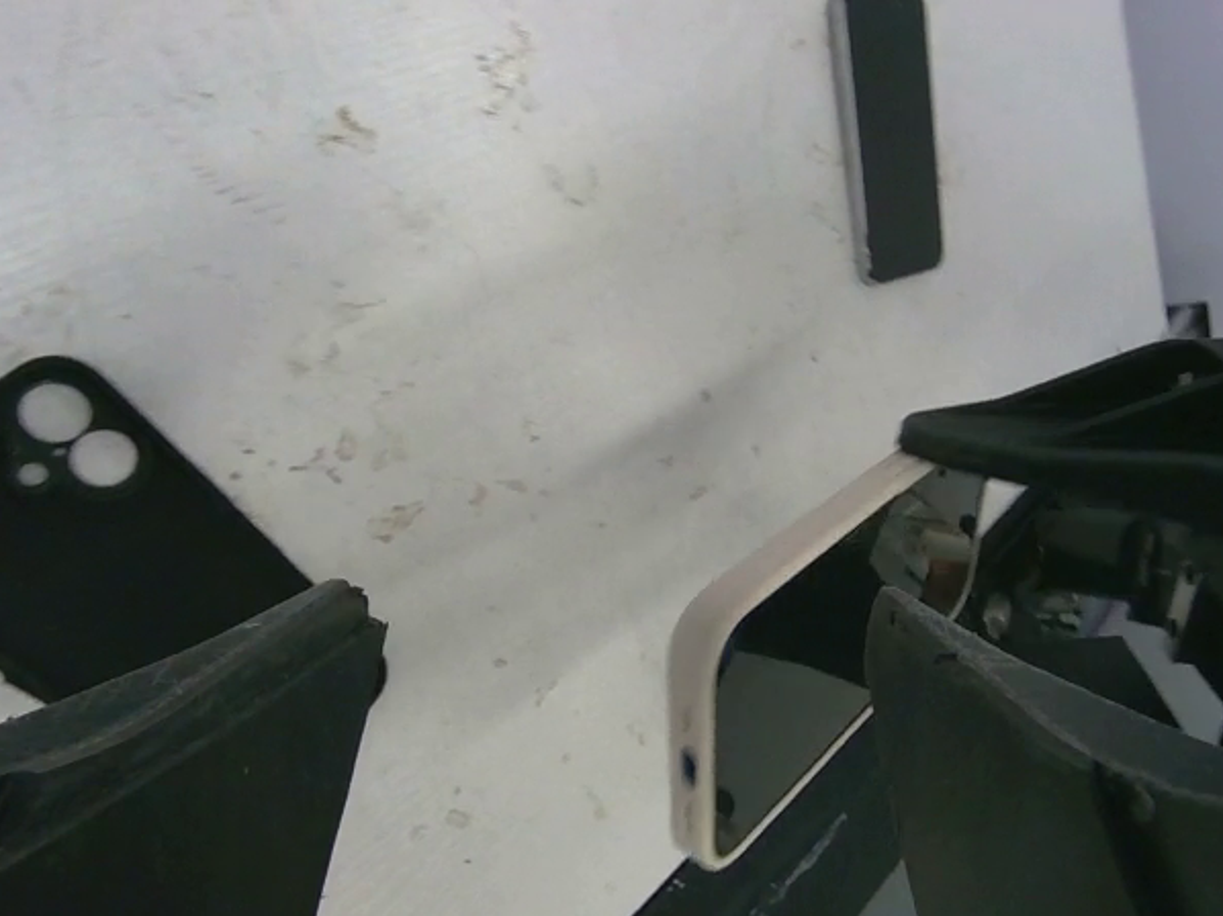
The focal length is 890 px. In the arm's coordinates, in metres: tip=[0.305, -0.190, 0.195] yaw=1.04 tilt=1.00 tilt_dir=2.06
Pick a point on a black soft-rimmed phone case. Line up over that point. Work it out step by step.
Black soft-rimmed phone case: at (78, 577)
Spot straight below the gripper: (278, 510)
Gap right in the image ≈ -0.058 m
Gap up in the image ≈ -0.016 m
Image right, in the arm's axes = (cos(yaw), sin(yaw)) = (cos(1.04), sin(1.04)) = (0.506, 0.862)
Image up, in the arm's axes = (-sin(yaw), cos(yaw)) = (-0.862, 0.506)
Move = gap right × image right + gap up × image up = -0.058 × (0.506, 0.862) + (-0.016) × (-0.862, 0.506) = (-0.016, -0.058) m
New position = tip + move = (0.305, -0.190) + (-0.016, -0.058) = (0.289, -0.248) m
Distance to move = √((-0.016)² + (-0.058)²) = 0.060 m
Already lined up (within 0.02 m)? 0.060 ≥ 0.02, so no
